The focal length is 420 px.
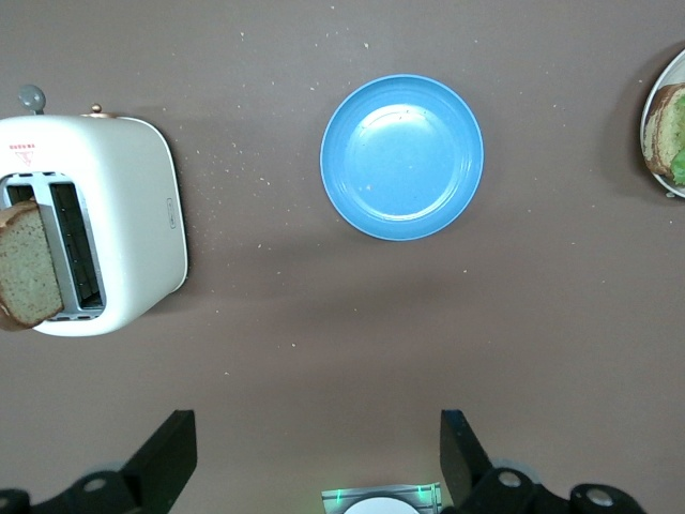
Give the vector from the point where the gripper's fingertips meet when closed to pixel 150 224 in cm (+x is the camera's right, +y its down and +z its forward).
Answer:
(-20.9, -10.4, 29.8)

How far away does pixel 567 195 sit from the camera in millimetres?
538

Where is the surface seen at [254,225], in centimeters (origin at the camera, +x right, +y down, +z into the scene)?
(-12.4, -4.9, 55.8)

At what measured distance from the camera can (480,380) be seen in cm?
61.8

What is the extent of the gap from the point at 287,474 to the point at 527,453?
15.21 inches

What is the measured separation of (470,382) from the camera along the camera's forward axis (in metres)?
0.619

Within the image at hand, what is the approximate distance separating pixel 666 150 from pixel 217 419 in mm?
707

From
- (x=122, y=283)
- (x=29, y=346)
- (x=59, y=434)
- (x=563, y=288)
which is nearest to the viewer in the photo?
(x=122, y=283)

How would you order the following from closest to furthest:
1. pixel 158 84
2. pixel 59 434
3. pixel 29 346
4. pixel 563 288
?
pixel 158 84 < pixel 563 288 < pixel 29 346 < pixel 59 434

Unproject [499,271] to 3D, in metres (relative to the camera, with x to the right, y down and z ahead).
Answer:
(0.211, 0.014, 0.569)

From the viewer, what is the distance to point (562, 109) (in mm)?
509

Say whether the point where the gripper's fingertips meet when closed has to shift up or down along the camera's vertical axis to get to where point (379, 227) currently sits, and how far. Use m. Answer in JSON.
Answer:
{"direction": "up", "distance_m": 0.106}

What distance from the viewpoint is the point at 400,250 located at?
0.564 m

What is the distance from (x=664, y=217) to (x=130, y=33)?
0.716 meters

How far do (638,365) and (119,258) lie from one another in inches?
27.61

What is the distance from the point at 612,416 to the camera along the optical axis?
629mm

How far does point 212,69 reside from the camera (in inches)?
19.85

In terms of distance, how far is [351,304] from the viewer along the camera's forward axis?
1.930 ft

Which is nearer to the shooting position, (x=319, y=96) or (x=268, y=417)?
(x=319, y=96)

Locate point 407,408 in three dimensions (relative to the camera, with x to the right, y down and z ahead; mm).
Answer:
(94, 225, 634)

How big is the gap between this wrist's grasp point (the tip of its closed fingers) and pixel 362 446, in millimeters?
544

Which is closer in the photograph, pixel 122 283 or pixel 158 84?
pixel 122 283

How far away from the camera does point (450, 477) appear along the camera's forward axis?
0.136m

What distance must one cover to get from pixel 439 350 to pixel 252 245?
12.10 inches

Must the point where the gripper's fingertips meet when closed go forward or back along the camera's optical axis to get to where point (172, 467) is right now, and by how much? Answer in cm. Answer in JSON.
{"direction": "back", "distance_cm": 3.4}

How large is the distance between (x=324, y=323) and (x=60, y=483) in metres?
0.539
